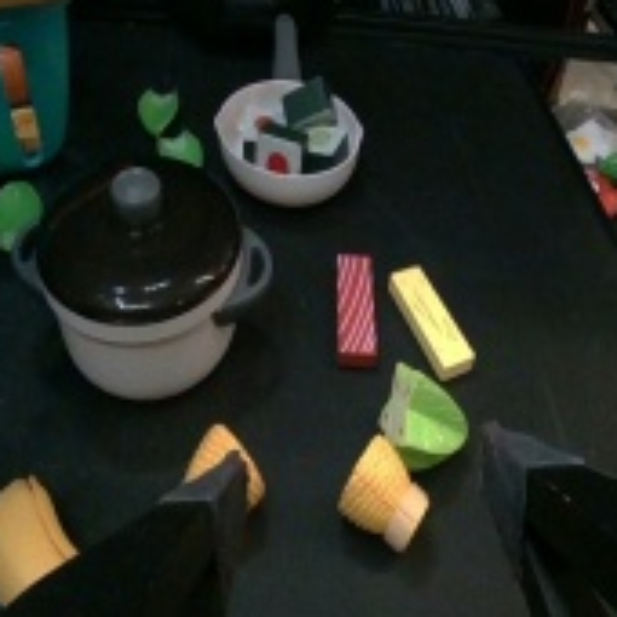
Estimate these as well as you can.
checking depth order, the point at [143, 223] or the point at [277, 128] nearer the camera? the point at [143, 223]
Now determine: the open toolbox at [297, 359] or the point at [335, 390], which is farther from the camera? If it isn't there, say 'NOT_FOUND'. NOT_FOUND
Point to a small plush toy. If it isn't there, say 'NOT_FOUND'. NOT_FOUND
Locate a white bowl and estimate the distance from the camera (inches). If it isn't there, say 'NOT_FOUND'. [288, 143], 17.9 inches
